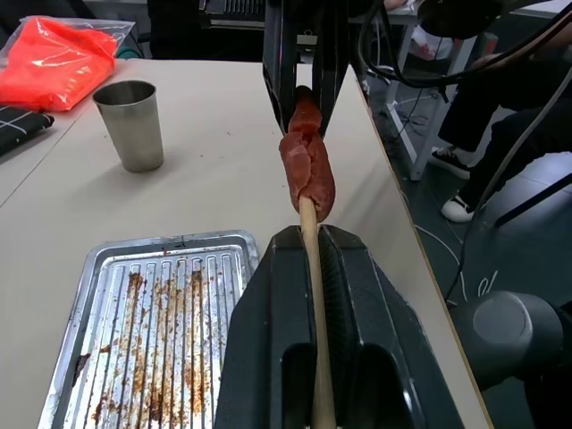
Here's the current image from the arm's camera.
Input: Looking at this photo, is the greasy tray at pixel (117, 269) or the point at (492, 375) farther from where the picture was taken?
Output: the point at (492, 375)
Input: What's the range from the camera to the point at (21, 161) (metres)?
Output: 0.407 m
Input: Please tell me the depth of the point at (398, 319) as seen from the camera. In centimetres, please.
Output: 6.3 cm
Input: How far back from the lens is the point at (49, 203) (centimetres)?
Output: 35.4 cm
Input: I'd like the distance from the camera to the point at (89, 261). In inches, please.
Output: 11.4 in
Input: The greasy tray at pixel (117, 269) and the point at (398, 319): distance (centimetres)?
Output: 27.1 cm
